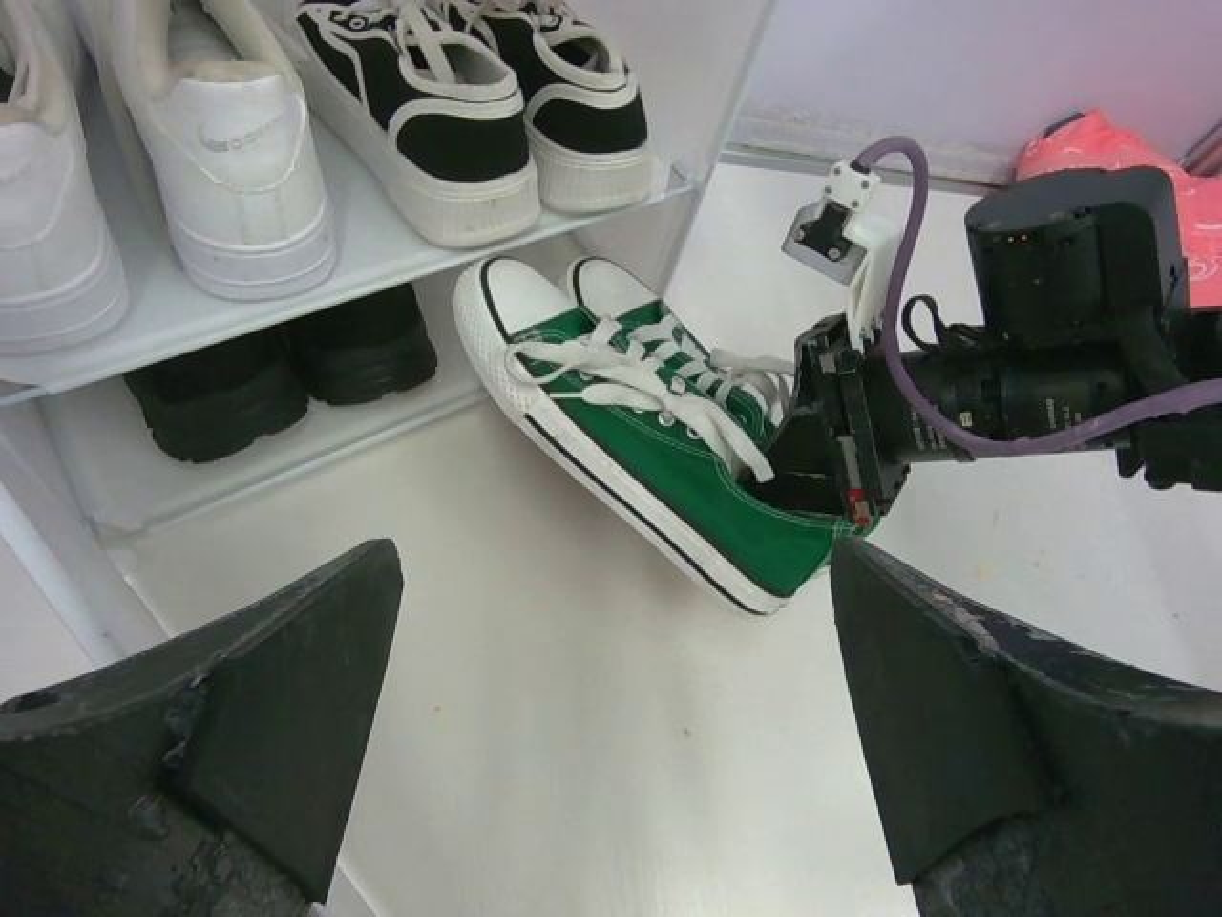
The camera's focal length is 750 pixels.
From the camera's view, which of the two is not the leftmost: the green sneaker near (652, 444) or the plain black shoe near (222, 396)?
the green sneaker

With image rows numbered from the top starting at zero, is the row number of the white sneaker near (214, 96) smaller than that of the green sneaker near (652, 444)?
yes

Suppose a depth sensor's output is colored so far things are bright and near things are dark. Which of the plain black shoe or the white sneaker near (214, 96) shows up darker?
the white sneaker

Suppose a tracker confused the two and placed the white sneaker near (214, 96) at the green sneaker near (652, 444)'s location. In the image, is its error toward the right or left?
right

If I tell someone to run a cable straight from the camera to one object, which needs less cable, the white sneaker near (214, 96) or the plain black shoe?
the white sneaker

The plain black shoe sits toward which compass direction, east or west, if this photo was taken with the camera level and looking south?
east

